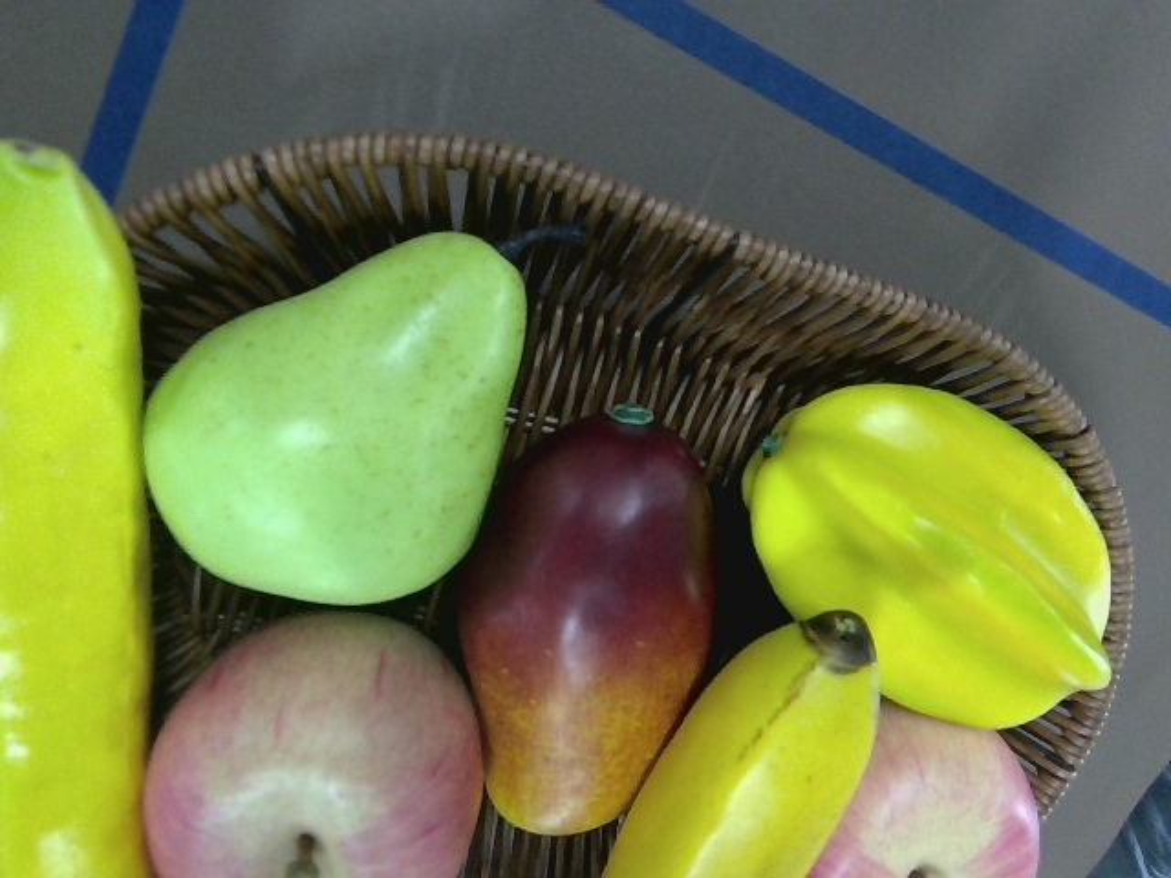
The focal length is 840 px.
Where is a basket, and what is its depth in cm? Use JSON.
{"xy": [714, 324], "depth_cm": 21.8}
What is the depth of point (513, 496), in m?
0.200
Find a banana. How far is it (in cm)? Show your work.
Position in the image: (751, 787)
Edges: (685, 719), (843, 811)
Span in pixels = sqrt((843 - 685)^2 + (811 - 719)^2) = 183 px
Physical span ≈ 3.9 cm
Distance from the camera = focal length * physical span / span in pixels = 840 * 3.9 / 183 = 17.9 cm
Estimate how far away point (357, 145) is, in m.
0.174
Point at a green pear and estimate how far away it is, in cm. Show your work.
Position in the image: (322, 438)
Edges: (167, 526), (519, 366)
Span in pixels = sqrt((519 - 167)^2 + (526 - 366)^2) = 387 px
Physical span ≈ 7.9 cm
Distance from the camera = focal length * physical span / span in pixels = 840 * 7.9 / 387 = 17.1 cm
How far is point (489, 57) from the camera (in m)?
0.212
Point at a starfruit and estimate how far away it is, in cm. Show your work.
Position in the image: (904, 507)
Edges: (786, 415), (1098, 689)
Span in pixels = sqrt((1098 - 786)^2 + (689 - 415)^2) = 415 px
Physical span ≈ 9.7 cm
Distance from the camera = focal length * physical span / span in pixels = 840 * 9.7 / 415 = 19.6 cm
